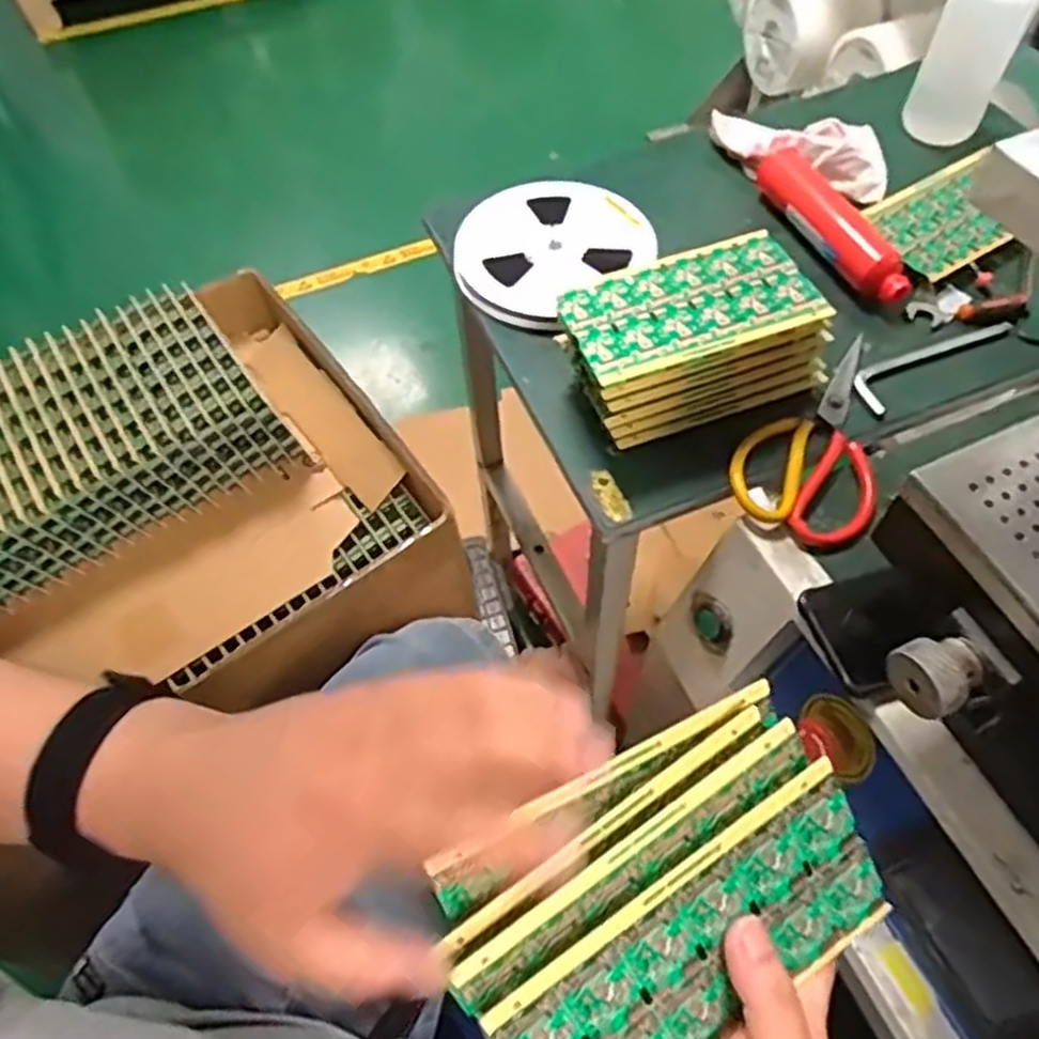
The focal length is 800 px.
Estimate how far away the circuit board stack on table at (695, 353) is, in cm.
59.9
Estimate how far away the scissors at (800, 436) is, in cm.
60.6
